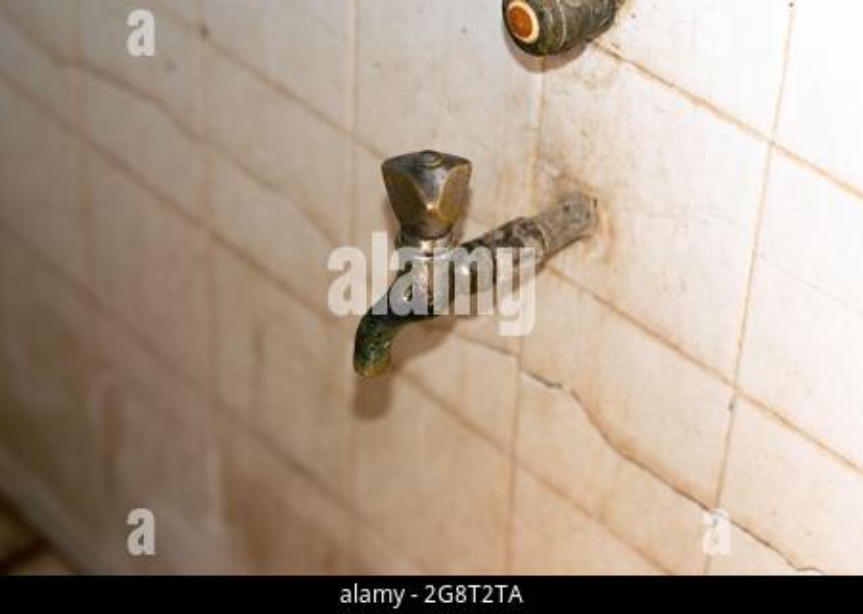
Point 137,371 has a depth from the camera of 1.70 m.
The faucet handle at 426,194 has a depth from the camera of 1.12 m.
The metal water tap at 436,246 has a depth from the camera of 1.15 m.
Point 518,390 has a depth from the camera of 1.33 m.
